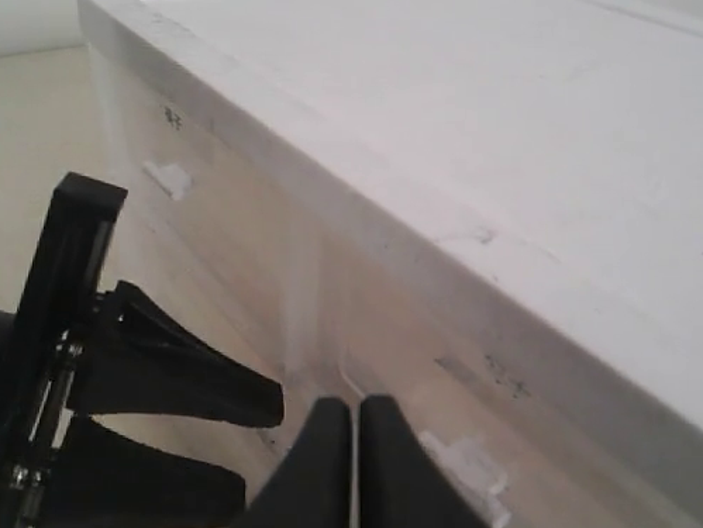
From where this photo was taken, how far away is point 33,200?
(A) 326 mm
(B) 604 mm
(B)
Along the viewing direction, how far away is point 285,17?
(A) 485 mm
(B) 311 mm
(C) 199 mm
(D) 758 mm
(B)
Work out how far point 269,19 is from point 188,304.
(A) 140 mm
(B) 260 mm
(A)
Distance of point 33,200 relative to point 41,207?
15 mm
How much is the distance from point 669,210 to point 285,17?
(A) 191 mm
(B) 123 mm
(A)
